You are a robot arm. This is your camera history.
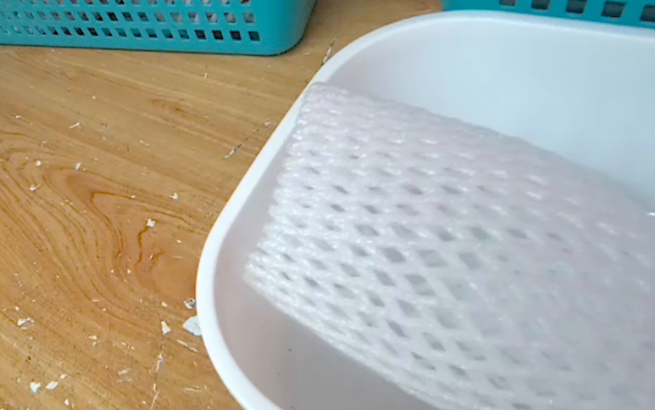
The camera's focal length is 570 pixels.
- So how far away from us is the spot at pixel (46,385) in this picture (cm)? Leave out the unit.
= 22.1
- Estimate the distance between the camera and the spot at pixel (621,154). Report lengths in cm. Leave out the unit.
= 25.0
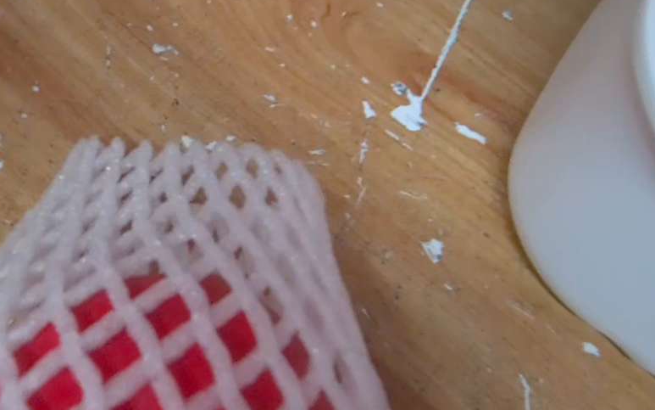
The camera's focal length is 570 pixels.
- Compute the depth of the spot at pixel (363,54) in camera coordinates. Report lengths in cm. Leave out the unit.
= 21.3
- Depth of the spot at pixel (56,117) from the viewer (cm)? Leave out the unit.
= 16.0
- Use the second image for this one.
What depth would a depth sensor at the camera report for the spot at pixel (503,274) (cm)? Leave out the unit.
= 20.0
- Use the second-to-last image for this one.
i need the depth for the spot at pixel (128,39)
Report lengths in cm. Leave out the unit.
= 33.9
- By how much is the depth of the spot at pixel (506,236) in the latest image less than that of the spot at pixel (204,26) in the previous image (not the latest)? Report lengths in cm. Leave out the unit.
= 11.2
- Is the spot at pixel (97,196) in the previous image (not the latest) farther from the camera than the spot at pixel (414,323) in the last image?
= yep
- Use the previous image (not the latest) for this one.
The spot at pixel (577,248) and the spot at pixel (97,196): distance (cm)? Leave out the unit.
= 20.6
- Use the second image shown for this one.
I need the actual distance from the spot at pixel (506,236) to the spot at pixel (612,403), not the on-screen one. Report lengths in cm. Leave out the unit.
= 5.1
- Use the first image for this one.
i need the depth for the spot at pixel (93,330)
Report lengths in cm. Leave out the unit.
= 23.6
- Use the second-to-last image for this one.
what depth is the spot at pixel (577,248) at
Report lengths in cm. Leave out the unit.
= 18.8
